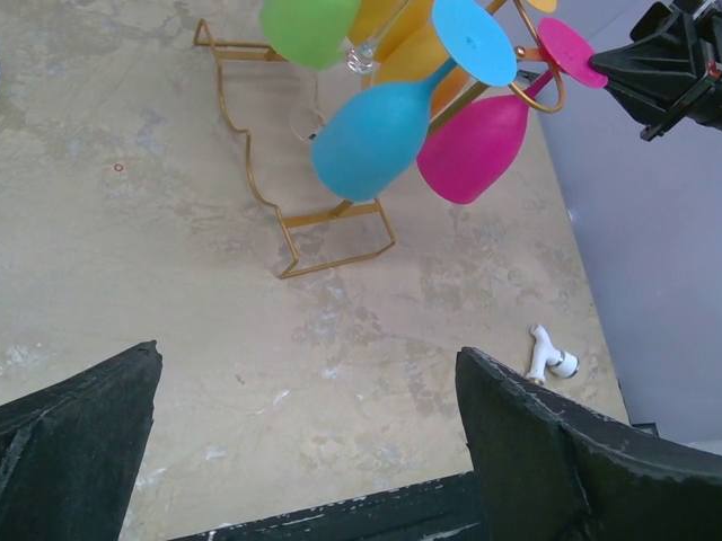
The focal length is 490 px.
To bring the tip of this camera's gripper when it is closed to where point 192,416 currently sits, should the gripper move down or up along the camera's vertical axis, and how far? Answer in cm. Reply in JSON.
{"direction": "down", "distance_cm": 12.1}

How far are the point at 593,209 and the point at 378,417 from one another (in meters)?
0.65

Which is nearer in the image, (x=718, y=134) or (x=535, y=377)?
(x=535, y=377)

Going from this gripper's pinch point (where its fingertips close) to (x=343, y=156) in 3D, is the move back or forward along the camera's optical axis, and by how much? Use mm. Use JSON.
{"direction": "forward", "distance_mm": 256}

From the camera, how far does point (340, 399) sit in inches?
22.35

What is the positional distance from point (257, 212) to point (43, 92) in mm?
263

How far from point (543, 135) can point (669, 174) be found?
0.789 feet

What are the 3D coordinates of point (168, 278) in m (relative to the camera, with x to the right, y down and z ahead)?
(-0.206, 0.009, 0.508)

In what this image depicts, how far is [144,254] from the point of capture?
0.50m

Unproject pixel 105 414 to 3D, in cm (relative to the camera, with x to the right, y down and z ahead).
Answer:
(-5.8, 3.3, 10.6)

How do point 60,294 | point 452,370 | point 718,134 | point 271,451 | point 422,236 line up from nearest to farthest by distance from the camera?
point 60,294, point 271,451, point 452,370, point 422,236, point 718,134

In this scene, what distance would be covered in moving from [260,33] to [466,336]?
0.53 meters

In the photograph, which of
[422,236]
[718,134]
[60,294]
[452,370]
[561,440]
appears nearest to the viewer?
[561,440]

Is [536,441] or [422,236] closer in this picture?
[536,441]

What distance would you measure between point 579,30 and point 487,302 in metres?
0.62

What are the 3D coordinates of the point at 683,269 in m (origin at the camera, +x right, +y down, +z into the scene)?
(0.532, -0.001, 0.825)

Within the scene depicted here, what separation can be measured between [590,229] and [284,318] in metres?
0.69

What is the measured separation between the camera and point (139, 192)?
0.52m

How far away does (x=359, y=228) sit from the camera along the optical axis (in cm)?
66.7

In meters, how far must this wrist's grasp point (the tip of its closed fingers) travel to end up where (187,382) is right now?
0.38

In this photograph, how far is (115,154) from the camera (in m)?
0.52

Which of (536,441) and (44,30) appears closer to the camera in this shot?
(536,441)

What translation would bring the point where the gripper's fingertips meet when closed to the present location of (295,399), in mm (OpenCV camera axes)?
(-58, 119, 391)

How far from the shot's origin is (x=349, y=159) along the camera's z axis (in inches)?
15.79

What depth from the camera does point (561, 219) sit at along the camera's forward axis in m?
0.93

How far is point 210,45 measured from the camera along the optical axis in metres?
0.64

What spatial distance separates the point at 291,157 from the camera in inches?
25.51
